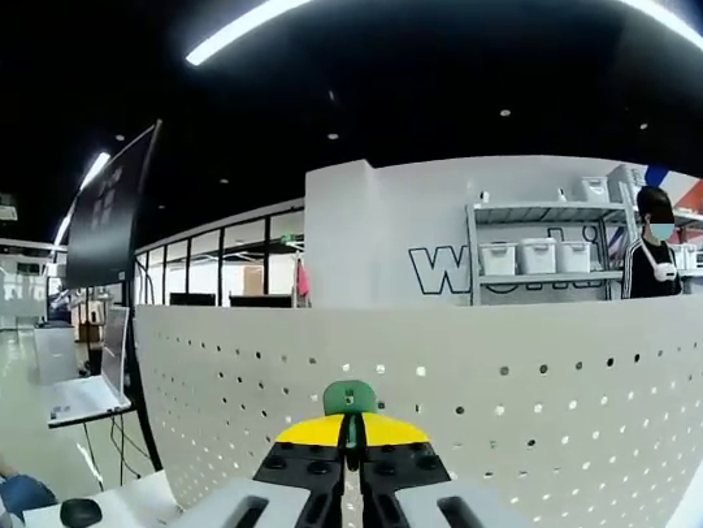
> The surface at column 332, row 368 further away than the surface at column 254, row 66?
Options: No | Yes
No
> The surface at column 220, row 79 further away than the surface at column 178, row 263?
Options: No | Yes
No
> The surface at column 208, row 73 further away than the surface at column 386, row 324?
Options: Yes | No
Yes
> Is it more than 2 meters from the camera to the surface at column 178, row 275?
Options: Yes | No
Yes
